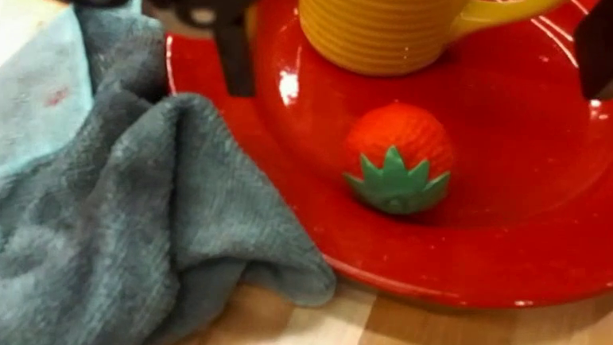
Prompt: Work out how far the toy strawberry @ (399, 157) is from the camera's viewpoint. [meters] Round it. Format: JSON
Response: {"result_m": 0.19}

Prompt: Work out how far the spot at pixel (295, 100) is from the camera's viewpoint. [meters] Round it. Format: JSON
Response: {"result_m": 0.25}

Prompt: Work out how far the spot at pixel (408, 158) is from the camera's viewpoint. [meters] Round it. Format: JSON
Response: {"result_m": 0.19}

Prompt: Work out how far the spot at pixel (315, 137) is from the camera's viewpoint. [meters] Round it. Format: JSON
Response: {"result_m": 0.24}

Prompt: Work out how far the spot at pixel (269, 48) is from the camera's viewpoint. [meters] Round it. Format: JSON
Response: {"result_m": 0.26}

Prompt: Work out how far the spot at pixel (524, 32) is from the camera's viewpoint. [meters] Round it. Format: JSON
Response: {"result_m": 0.27}

